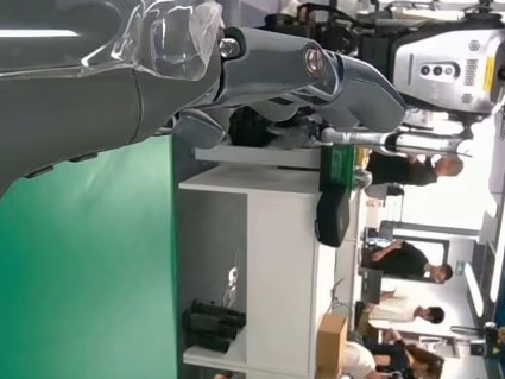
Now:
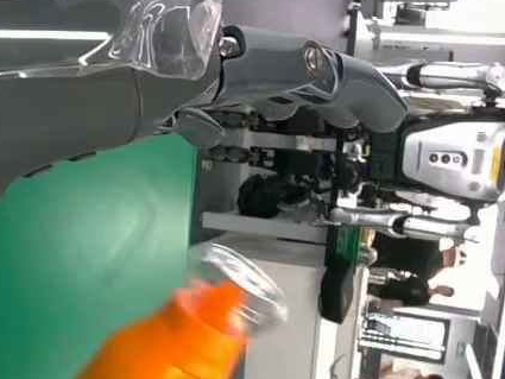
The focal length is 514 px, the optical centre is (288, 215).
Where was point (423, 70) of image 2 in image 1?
out of view
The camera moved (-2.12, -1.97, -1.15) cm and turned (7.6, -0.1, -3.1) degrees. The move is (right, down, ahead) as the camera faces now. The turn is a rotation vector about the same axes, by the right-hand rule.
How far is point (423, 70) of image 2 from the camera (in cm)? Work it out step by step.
In image 1: out of view, so can't triangulate
Depth by eye: about 161.2 cm
